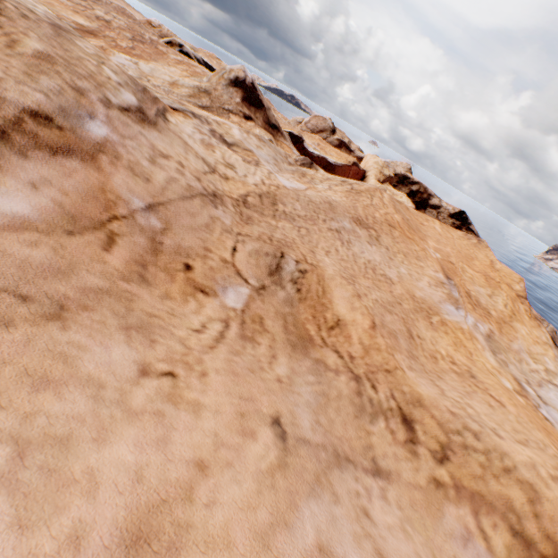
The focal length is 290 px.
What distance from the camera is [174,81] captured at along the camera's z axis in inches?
675

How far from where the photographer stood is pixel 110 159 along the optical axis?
176 inches

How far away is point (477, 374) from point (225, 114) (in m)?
18.3

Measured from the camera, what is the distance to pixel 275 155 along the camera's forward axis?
12294mm

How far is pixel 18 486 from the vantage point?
1430mm

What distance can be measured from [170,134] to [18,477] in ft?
22.9

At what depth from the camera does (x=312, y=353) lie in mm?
4906

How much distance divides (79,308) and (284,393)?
101 inches

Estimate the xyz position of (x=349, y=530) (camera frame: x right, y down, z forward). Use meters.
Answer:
(0.67, 2.38, 2.71)

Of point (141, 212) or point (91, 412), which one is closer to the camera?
point (91, 412)

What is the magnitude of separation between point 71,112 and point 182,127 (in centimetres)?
376

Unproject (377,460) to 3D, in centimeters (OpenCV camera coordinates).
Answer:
(134, 247, 389)

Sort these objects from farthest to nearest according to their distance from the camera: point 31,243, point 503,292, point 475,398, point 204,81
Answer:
point 204,81 > point 503,292 > point 475,398 > point 31,243

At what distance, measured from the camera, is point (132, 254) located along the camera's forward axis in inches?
154

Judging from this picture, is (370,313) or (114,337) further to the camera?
(370,313)

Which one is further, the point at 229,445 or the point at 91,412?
the point at 229,445

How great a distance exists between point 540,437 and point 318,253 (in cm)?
529

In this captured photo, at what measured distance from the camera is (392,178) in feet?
151

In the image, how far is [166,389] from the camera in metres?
2.62

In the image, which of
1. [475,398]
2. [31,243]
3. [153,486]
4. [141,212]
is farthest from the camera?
[475,398]

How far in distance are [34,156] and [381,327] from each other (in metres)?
6.25

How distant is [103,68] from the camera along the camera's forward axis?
5811mm

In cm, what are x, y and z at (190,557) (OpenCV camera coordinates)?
(-52, 165, 170)
